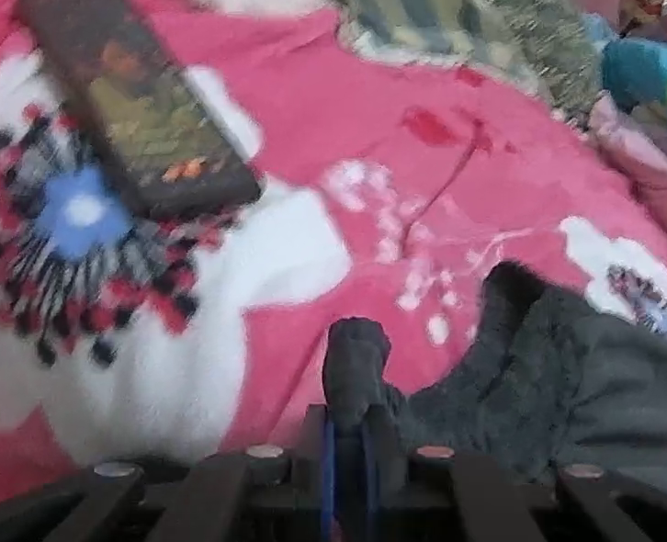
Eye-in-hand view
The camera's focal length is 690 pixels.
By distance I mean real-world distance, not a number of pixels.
The estimated distance from the spot at <604, 214> to the spot at <302, 273> is 501 millimeters.
Between the tablet at <141, 100> and the spot at <329, 209>, the distance is 113 millimeters.
From the camera's viewpoint, the closer of the spot at <579, 266> and the spot at <274, 204> is the spot at <274, 204>.
Seen from the camera, the tablet at <141, 100> lies at a depth of 317 millimeters.
The spot at <274, 204> and the spot at <618, 69> are 884 millimeters apart.
